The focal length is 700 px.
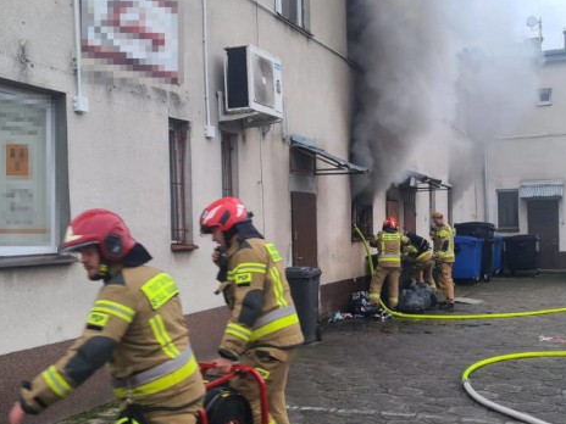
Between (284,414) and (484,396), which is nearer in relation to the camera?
(284,414)

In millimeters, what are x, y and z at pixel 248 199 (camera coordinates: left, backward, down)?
(431, -8817, -163)

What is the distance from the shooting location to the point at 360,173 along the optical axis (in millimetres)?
11610

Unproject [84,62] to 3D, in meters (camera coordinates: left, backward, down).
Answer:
(1.73, -6.17, -1.31)

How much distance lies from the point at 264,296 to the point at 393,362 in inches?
173

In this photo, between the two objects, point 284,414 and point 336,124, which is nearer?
point 284,414

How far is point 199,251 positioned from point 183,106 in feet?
5.20

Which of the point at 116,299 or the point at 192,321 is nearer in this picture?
the point at 116,299

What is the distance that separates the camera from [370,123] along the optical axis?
12685 millimetres

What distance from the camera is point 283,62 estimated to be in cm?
998

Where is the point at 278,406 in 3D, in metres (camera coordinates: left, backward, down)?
(0.02, -4.34, 1.19)

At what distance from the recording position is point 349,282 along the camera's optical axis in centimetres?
1212

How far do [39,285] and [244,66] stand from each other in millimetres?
3610

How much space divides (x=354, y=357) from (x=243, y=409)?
4.69 meters

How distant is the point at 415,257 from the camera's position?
42.2 feet

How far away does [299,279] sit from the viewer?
869cm

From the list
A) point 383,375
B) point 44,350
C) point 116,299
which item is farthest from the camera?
point 383,375

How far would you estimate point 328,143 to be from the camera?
1154 centimetres

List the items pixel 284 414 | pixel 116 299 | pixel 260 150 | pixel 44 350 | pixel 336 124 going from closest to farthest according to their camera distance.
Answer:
pixel 116 299 → pixel 284 414 → pixel 44 350 → pixel 260 150 → pixel 336 124

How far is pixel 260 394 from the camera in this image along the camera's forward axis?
4.01m

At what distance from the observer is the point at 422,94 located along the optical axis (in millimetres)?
12799

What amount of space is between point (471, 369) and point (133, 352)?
491 cm

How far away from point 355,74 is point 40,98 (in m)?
7.80
